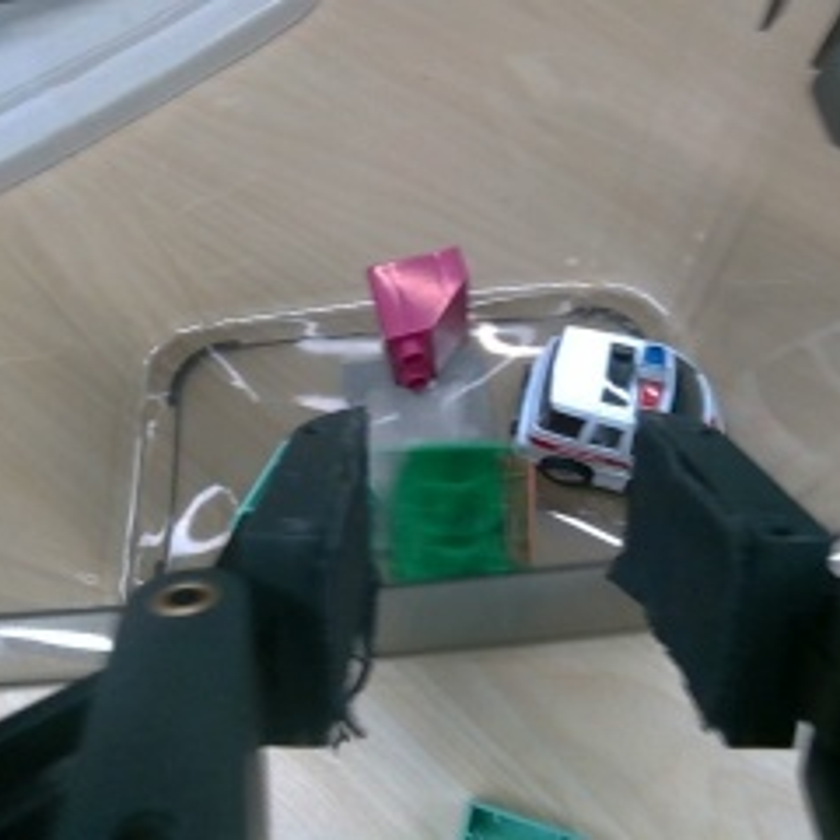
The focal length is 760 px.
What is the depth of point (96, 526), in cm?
25.5
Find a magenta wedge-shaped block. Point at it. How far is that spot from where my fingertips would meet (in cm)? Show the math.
Where the fingertips would meet: at (496, 464), depth ~ 11.2 cm
Magenta wedge-shaped block: at (421, 302), depth ~ 24.4 cm
Forward = object depth - fingertip depth = 24.4 - 11.2 = 13.2 cm
Right of the fingertips ~ -1.3 cm
Down from the fingertips ~ -4.4 cm
Straight-line distance = sqrt(forward**2 + right**2 + down**2) = sqrt(13.2**2 + (-1.3)**2 + (-4.4)**2) = 14.0 cm
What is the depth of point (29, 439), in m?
0.271
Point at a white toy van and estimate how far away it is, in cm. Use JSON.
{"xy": [600, 407], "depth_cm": 21.8}
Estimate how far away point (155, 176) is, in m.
0.321
